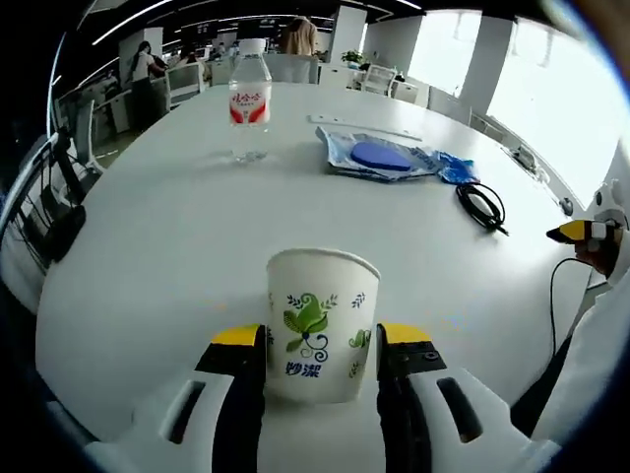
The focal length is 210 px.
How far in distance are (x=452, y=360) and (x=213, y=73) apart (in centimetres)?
580.6

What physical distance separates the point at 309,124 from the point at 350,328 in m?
0.42

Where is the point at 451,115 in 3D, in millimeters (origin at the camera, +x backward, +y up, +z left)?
(-1108, 859, -947)

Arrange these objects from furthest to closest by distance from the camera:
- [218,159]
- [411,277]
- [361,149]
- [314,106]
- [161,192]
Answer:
[314,106]
[361,149]
[218,159]
[161,192]
[411,277]

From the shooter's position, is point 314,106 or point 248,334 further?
point 314,106

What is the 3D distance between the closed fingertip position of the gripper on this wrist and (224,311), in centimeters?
7.5

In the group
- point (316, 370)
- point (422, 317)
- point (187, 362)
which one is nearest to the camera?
point (316, 370)

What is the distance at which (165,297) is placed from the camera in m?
0.14

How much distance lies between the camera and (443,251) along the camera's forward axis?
0.700 feet

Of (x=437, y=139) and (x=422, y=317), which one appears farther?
(x=437, y=139)

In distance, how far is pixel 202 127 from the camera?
36.0cm

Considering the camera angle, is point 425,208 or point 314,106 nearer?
point 425,208

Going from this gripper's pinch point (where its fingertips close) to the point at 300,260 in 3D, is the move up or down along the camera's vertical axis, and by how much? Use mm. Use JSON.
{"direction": "up", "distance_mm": 38}

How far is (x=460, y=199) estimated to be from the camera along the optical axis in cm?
29.5

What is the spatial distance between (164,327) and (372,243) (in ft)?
0.69

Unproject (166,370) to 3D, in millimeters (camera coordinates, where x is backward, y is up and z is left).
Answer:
(-99, -103, 117)

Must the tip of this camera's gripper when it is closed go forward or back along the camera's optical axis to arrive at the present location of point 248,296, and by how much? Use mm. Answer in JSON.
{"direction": "forward", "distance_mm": 30}

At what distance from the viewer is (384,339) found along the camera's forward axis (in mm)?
89

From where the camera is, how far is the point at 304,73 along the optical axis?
832mm

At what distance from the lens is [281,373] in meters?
0.08

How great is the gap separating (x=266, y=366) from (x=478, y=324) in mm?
205

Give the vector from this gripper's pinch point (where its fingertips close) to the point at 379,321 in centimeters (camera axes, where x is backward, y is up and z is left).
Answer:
(-2.9, -2.0, -5.0)

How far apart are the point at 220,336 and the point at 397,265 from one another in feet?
0.54

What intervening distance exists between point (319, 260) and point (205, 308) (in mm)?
112

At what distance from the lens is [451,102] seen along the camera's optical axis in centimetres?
106.6

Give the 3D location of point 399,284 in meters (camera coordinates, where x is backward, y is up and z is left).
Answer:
(-0.179, -0.046, -0.072)

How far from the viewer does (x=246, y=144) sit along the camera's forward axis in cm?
24.7
